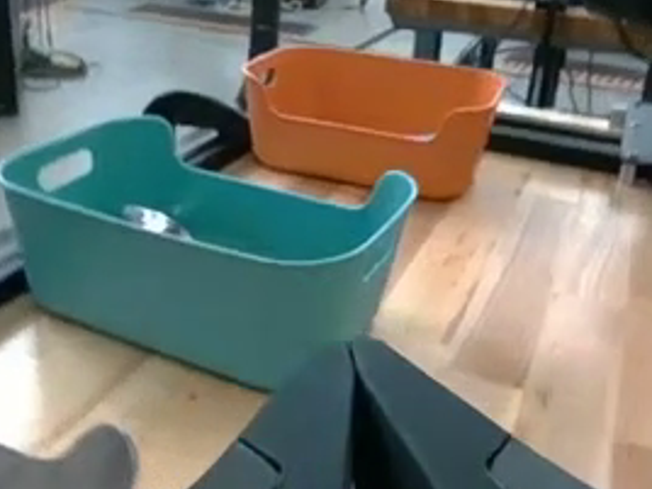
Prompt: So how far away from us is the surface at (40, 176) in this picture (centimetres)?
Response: 43.8 centimetres

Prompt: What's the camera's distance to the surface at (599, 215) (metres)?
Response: 0.627 metres

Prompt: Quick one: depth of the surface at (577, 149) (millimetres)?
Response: 728 millimetres

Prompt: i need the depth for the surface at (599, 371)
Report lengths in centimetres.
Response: 42.7 centimetres

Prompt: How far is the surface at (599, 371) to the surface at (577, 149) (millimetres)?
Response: 348 millimetres

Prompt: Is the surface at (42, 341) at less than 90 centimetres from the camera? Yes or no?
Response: Yes

